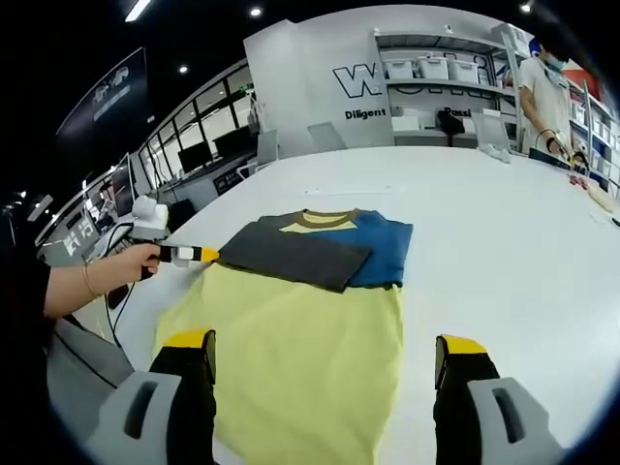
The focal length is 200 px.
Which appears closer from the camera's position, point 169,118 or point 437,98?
point 437,98

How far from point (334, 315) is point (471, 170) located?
2.102ft

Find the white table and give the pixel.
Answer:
(504, 242)

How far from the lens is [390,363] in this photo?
16.3cm

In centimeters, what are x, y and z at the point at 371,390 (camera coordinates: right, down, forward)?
(4.5, 13.3, 14.5)

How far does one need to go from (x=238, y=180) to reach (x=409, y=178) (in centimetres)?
222.8

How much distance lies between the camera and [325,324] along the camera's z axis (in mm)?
218

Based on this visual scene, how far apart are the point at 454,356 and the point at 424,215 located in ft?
1.095

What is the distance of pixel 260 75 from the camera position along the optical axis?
193.5cm

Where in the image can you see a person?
[542,87]

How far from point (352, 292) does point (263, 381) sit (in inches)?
5.87

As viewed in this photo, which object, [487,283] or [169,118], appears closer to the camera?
[487,283]

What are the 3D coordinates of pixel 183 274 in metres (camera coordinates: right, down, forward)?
(-0.301, 0.069, 0.370)

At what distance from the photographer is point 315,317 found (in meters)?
0.228

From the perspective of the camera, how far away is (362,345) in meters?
0.187

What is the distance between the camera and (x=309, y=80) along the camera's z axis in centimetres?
200.3

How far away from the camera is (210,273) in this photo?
13.44 inches

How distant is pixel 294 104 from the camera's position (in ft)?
7.135

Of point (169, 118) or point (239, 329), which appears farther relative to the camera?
point (169, 118)
